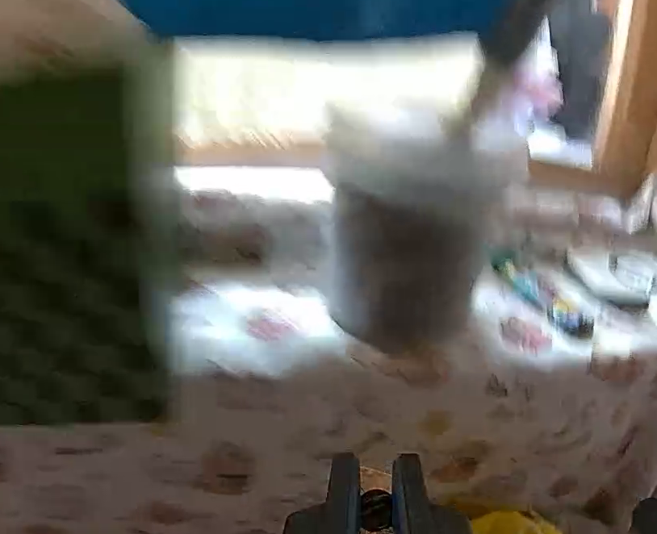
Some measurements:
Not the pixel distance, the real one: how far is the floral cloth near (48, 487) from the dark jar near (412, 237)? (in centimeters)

22.2 centimeters.

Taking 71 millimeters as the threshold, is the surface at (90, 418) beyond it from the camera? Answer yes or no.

Yes.

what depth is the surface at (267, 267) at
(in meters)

0.295 meters.

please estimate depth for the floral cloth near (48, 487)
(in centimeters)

21.1 centimeters.

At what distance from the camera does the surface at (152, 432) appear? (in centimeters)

20.7 centimeters.

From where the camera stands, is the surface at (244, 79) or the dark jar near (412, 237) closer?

The dark jar near (412, 237).

